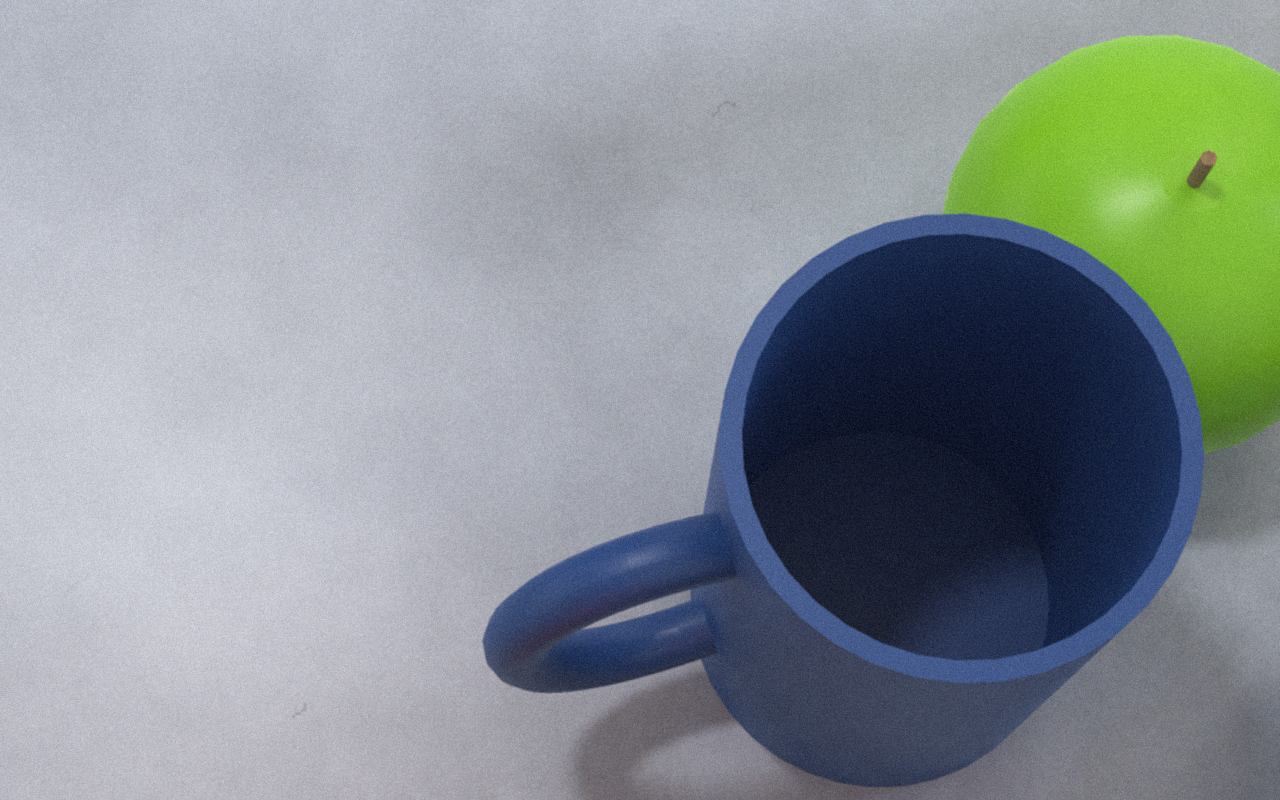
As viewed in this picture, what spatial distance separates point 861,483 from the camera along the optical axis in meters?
0.463

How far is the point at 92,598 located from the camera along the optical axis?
459 mm

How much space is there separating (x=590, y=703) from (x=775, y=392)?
0.261 feet

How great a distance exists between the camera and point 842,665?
0.356 meters

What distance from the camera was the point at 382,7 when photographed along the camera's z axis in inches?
19.28

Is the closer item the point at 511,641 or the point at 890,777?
the point at 511,641

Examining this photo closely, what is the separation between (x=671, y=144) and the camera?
483 mm

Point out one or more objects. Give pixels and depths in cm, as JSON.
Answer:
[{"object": "mug", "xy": [905, 503], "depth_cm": 46.2}]

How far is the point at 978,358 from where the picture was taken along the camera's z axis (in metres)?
0.413

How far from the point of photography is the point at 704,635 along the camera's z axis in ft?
1.400

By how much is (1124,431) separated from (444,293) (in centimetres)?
14.2

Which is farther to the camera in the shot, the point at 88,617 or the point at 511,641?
the point at 88,617

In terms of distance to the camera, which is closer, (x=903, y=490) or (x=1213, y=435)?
(x=1213, y=435)

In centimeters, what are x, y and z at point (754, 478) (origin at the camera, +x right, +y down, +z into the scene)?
(2.0, 1.4, 45.9)

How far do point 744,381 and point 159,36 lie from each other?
18.1 cm

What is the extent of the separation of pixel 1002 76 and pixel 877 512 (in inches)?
3.49

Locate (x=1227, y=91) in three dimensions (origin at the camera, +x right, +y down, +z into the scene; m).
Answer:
(0.095, -0.050, 0.420)

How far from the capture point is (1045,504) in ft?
1.458
